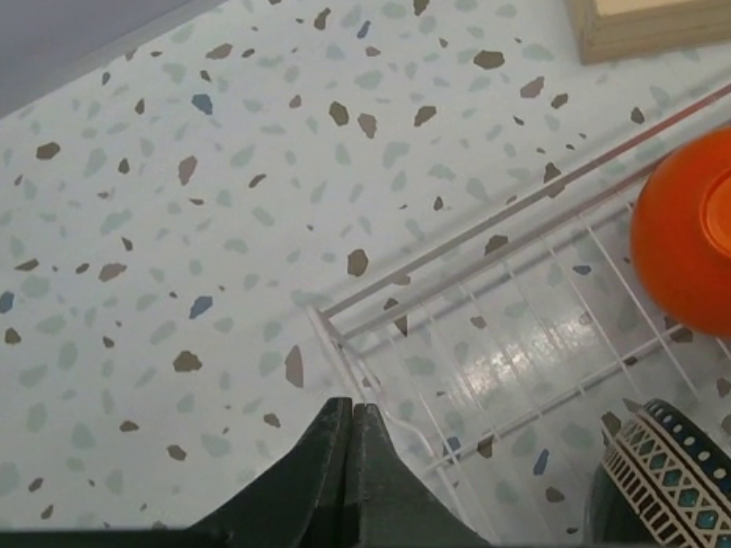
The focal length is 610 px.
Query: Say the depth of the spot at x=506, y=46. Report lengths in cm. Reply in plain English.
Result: That's 44.1 centimetres.
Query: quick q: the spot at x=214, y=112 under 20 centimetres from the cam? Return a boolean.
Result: False
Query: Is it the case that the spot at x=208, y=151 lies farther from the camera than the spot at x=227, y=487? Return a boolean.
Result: True
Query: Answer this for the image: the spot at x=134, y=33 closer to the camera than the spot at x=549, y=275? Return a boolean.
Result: False
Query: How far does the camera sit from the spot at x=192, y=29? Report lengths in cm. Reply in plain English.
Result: The depth is 48.5 centimetres.
